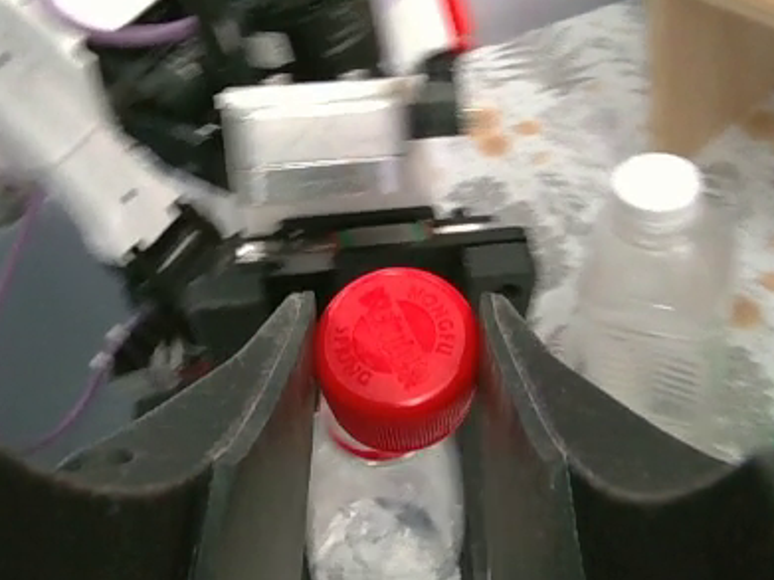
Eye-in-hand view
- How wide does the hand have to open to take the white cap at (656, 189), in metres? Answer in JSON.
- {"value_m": 0.041}
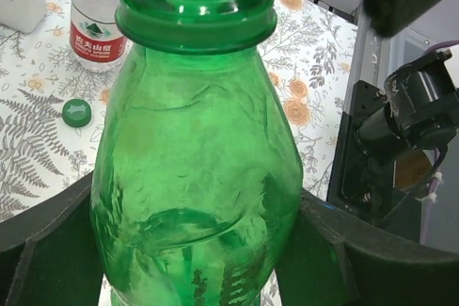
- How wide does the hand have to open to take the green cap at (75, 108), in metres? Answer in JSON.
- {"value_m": 0.030}
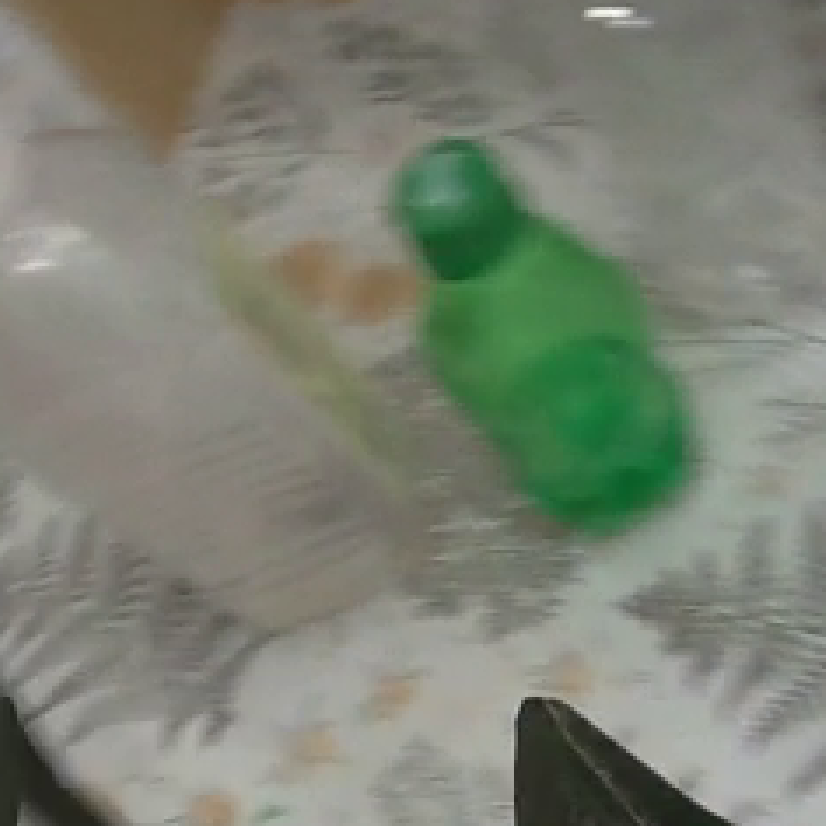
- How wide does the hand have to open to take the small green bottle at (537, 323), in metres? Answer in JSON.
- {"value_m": 0.057}
